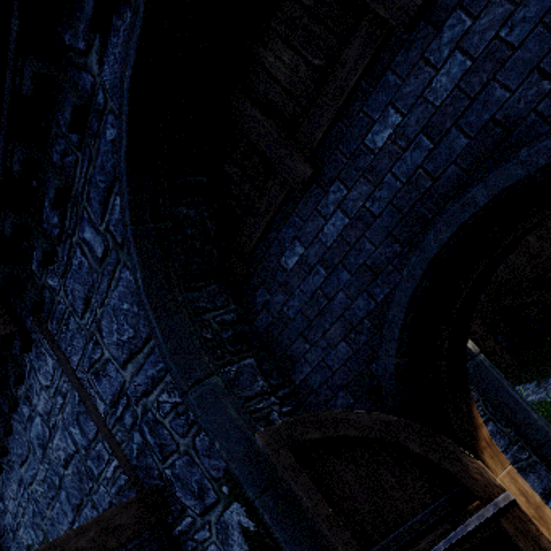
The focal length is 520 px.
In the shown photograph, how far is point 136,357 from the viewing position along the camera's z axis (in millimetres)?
5739

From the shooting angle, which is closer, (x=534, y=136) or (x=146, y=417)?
(x=534, y=136)

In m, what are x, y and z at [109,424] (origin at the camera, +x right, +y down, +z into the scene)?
(-2.26, 2.03, 6.54)

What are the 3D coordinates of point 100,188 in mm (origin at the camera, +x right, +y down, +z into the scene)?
(-1891, -907, 5544)

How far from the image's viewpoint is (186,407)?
527 cm

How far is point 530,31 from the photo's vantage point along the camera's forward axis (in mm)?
3819

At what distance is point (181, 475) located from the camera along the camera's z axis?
18.3 ft

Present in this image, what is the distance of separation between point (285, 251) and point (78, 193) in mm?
2500

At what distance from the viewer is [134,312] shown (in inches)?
220

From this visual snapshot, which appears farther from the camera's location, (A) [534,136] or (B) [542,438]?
(B) [542,438]

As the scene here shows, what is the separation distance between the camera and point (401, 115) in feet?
14.4

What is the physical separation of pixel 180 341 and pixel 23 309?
160 inches

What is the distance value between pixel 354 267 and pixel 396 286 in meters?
0.56

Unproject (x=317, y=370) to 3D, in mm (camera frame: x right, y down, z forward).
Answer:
(399, 999, 5314)

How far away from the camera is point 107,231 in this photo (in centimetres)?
563

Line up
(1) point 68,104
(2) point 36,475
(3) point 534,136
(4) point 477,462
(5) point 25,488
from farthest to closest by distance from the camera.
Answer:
(5) point 25,488
(2) point 36,475
(1) point 68,104
(4) point 477,462
(3) point 534,136

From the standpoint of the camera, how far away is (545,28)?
12.4 ft

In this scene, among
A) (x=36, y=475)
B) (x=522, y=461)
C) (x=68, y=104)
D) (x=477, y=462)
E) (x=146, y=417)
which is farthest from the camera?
(x=36, y=475)

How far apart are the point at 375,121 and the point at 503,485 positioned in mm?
2990

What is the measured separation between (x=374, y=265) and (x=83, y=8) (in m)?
3.46

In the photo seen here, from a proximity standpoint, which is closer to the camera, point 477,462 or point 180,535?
point 477,462

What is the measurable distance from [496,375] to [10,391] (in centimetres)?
799

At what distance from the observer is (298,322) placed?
5371mm
